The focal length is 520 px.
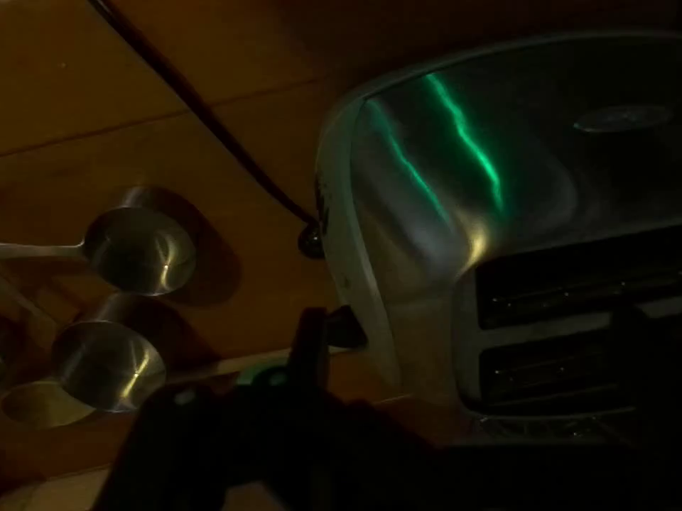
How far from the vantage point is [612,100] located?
22.6cm

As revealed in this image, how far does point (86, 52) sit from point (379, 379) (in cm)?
34.1

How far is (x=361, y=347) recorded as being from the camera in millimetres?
255

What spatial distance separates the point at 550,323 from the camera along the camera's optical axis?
23.1 centimetres

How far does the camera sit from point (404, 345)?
23.1 centimetres

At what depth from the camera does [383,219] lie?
23.5 cm

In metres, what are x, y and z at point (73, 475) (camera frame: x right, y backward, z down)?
(-0.259, -0.522, 0.214)

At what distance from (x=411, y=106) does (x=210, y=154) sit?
153 millimetres

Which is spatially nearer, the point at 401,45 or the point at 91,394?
the point at 401,45

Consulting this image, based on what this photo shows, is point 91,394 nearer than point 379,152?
No

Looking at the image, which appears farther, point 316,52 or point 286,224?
point 286,224

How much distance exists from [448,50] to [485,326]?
0.621ft

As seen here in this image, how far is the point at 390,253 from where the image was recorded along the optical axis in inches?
8.93

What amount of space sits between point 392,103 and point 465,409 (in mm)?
164

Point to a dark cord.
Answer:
(198, 107)

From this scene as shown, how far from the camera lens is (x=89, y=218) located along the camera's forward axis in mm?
377

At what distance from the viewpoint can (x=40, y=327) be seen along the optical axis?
42.6 centimetres

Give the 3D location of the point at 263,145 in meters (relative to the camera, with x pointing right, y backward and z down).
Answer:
(-0.052, -0.356, -0.074)
